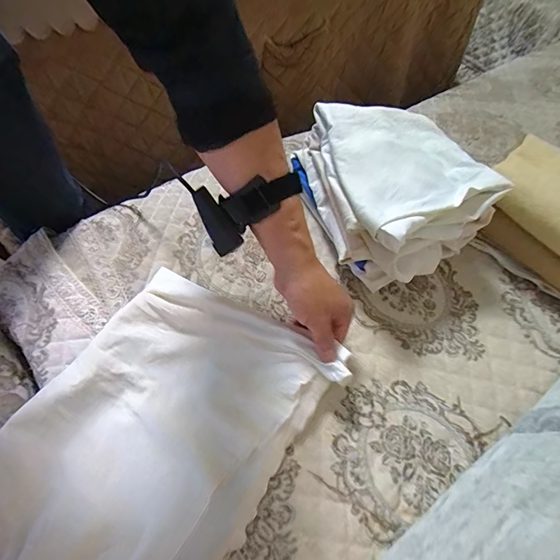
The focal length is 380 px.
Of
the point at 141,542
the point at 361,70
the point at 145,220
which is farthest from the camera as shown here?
the point at 361,70

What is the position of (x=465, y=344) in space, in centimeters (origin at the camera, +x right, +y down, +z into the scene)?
(24.3, 8.5, 49.3)

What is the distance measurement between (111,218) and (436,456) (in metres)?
0.53

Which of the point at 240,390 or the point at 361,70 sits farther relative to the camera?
the point at 361,70

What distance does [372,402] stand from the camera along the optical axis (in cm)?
44.0

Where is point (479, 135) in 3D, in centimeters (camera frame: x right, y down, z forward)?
(42.4, -30.6, 79.7)

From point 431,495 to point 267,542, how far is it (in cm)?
17.4

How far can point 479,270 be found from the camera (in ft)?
1.87

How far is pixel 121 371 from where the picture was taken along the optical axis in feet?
1.36

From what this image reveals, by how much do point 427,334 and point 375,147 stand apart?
0.834ft

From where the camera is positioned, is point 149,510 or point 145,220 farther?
point 145,220

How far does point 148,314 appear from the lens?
1.424 ft

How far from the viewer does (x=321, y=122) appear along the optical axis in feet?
1.68

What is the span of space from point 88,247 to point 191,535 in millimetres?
388

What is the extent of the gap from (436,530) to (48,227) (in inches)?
25.43

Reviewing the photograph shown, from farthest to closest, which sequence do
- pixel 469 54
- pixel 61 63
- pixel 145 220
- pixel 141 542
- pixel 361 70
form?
pixel 469 54, pixel 361 70, pixel 61 63, pixel 145 220, pixel 141 542

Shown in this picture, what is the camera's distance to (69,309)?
48.2 cm

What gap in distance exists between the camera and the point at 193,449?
385mm

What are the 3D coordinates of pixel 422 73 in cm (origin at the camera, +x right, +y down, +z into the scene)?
(49.6, -71.8, 130.6)

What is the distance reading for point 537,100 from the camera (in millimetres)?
896

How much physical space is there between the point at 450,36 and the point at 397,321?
109.6 centimetres

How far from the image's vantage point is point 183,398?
0.41m

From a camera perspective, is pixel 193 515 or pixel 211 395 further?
pixel 211 395
